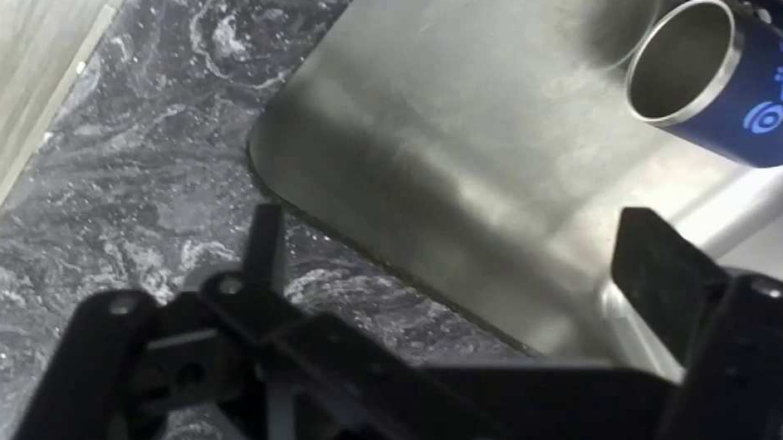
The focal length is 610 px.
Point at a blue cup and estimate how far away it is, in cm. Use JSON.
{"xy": [764, 93], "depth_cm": 38.7}
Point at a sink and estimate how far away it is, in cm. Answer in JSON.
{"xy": [473, 125], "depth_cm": 48.7}
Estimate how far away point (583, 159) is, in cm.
50.7
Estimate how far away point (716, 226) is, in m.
0.538
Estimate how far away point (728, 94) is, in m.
0.386
